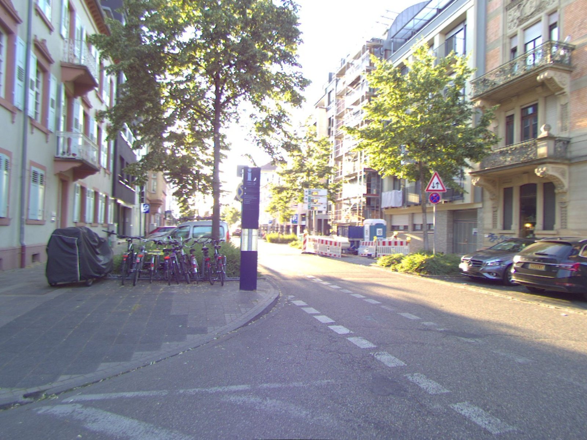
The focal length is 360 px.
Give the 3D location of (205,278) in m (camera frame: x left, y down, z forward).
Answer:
(2.34, 1.49, 9.68)

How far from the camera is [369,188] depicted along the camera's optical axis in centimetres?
3041

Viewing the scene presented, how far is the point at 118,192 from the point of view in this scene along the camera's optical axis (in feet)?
82.0

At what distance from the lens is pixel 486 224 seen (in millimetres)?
19148

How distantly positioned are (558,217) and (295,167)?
18.8 meters

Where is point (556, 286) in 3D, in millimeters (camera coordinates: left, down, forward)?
(-6133, 1495, 8355)

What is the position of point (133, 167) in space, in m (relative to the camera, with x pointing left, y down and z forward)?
(5.68, -1.79, 12.92)

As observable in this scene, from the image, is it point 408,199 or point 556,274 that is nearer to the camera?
point 556,274

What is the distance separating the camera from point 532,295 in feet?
29.4

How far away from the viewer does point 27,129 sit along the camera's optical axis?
11.4 metres

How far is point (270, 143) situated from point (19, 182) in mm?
8545

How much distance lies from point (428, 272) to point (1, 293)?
1186 centimetres

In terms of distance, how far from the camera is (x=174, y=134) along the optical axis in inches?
581

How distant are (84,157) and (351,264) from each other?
11.7 metres

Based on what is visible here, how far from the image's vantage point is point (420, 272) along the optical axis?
12.9m

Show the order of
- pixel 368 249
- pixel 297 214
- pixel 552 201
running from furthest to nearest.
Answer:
1. pixel 297 214
2. pixel 368 249
3. pixel 552 201

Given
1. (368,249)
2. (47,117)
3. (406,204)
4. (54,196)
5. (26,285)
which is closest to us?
(26,285)

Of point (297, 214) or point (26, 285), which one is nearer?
point (26, 285)

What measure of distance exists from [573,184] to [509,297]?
934cm

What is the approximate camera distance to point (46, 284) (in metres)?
7.88

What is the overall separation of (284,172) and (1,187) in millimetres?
22719

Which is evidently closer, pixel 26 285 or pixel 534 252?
pixel 26 285

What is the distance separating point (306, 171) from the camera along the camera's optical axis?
29.6m
